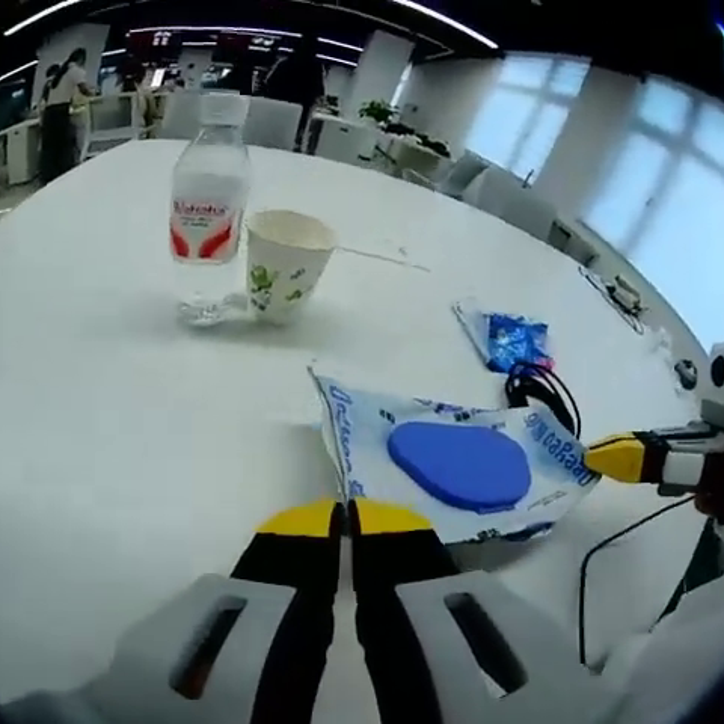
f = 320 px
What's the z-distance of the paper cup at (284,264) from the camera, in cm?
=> 22.2 centimetres.
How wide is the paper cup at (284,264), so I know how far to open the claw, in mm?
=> 61 millimetres.
